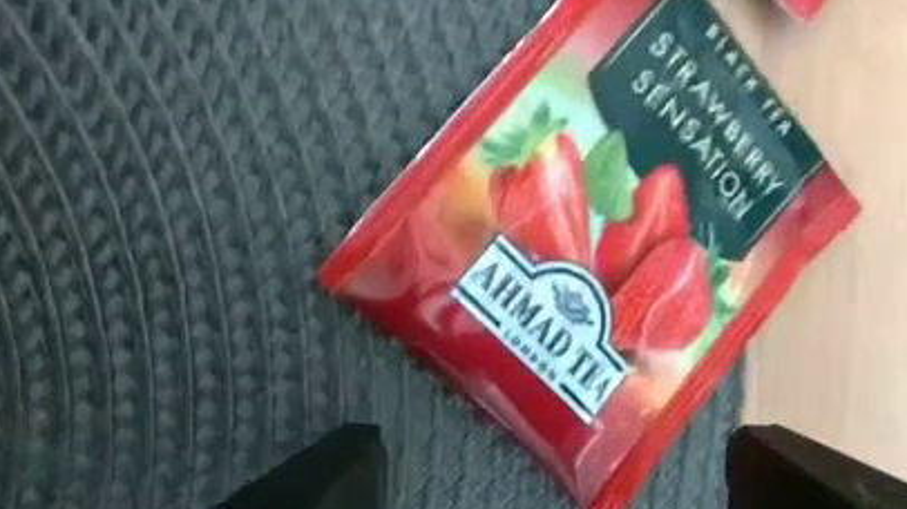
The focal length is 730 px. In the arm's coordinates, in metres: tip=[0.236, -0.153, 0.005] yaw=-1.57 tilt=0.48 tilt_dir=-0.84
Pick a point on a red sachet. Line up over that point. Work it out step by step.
Red sachet: at (593, 280)
Where the gripper would land: (550, 437)
Offset right in the image ≈ 0.006 m
Offset up in the image ≈ 0.024 m
Image right, in the arm's axes = (cos(yaw), sin(yaw)) = (cos(-1.57), sin(-1.57)) = (0.001, -1.000)
Image up, in the arm's axes = (-sin(yaw), cos(yaw)) = (1.000, 0.001)
Move = offset right × image right + offset up × image up = 0.006 × (0.001, -1.000) + 0.024 × (1.000, 0.001) = (0.024, -0.006) m
Target = tip + move = (0.236, -0.153) + (0.024, -0.006) = (0.260, -0.159) m
Distance to move = √(0.024² + (-0.006)²) = 0.025 m
Already lined up (within 0.02 m)? 0.025 ≥ 0.02, so no
